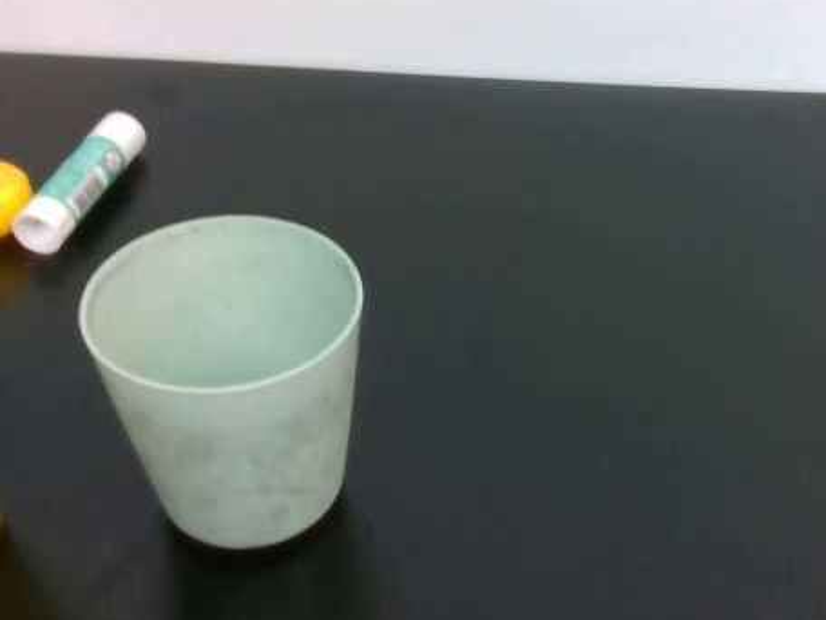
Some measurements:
Q1. So how long's the cup? Tell me briefly.
A1. Approximately 10.7 centimeters.

Q2. depth of the cup
Tell me briefly.
A2. I'd say 37.7 centimeters.

Q3. What's the grasp width for the cup? Tell me briefly.
A3. About 7.5 centimeters across.

